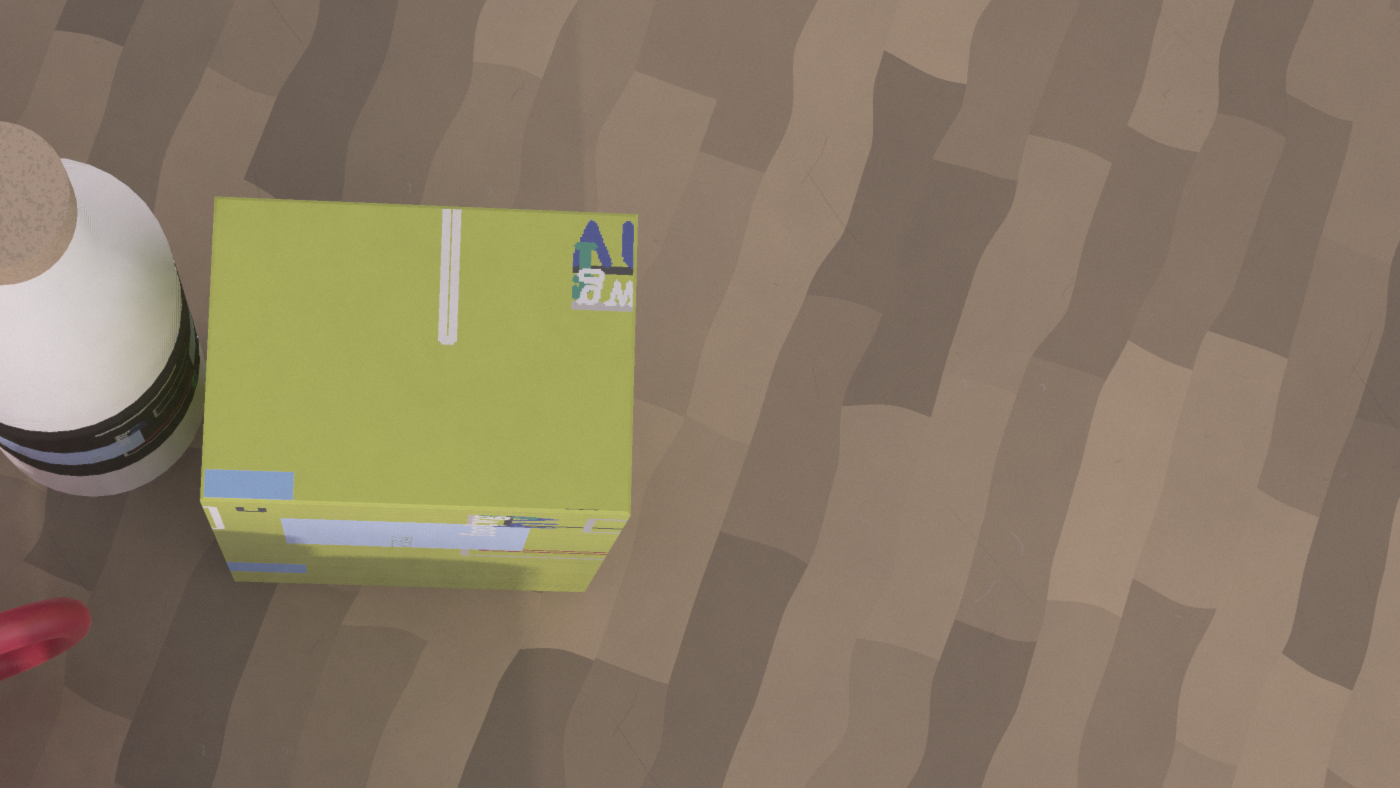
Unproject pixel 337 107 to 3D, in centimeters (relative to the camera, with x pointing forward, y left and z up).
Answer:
(88.6, 9.9, 7.9)

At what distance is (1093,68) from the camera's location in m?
0.909

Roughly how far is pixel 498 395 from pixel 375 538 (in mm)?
69

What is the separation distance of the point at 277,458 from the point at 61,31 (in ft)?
0.750

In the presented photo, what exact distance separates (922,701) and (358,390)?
23.2 cm

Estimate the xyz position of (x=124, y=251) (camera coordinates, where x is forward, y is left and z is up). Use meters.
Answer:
(0.709, 0.126, 0.031)

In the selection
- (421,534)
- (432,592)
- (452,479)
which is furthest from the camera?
(432,592)

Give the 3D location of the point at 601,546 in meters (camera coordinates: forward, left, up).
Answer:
(0.766, 0.023, -0.036)

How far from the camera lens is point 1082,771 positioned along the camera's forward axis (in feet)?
2.874

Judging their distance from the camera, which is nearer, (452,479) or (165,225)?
(452,479)

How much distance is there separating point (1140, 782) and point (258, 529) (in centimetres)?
26.8

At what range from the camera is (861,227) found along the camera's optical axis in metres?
0.895

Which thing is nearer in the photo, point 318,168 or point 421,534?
point 421,534

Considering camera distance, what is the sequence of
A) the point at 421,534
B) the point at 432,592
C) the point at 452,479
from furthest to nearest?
the point at 432,592 > the point at 421,534 > the point at 452,479

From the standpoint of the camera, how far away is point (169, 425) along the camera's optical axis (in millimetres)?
814

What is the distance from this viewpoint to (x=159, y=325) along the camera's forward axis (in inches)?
28.68

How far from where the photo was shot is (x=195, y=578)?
86.1 centimetres

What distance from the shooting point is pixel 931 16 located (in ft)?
2.974

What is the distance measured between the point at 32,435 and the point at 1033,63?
1.016 feet

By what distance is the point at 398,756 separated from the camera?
2.818ft

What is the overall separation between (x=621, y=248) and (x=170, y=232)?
0.204 metres

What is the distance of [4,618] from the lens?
0.779m
